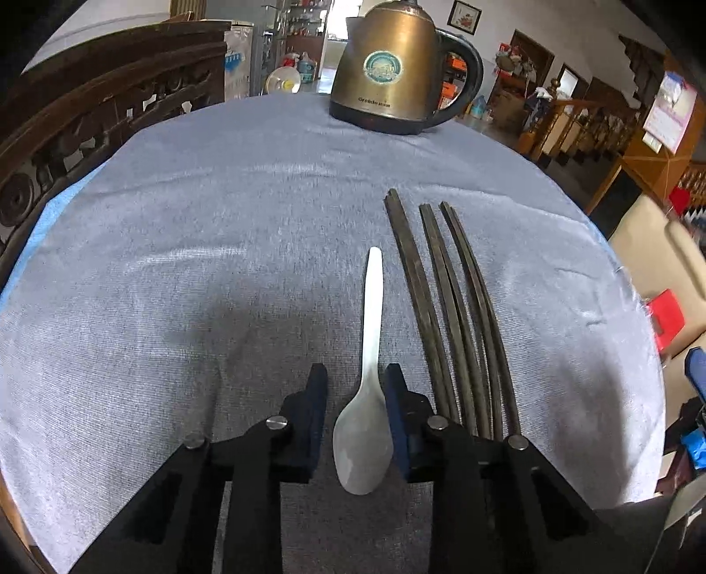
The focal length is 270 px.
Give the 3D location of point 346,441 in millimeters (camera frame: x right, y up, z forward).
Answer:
(-3, -61, 108)

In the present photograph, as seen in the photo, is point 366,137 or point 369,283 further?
point 366,137

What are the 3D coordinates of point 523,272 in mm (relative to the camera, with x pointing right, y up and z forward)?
(158, 28, 212)

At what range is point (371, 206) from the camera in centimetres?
21.7

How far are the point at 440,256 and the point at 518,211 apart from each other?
18.5 cm

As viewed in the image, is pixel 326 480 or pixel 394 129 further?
pixel 394 129

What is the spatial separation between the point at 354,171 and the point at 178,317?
8.14 inches

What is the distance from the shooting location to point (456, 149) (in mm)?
352

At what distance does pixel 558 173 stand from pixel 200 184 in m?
3.139

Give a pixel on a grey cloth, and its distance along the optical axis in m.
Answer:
[221,265], 0.158 m

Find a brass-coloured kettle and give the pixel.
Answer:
[393,66]

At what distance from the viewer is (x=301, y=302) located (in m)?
0.154

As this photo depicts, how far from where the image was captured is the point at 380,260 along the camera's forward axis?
175mm

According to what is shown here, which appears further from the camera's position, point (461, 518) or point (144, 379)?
point (144, 379)

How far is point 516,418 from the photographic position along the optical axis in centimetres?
12.8

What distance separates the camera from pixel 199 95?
1.475 ft

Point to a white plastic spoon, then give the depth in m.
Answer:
(366, 398), 0.118 m

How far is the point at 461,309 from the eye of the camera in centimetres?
16.8

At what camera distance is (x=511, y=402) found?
0.440 ft

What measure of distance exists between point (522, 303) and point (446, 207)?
11.0 centimetres
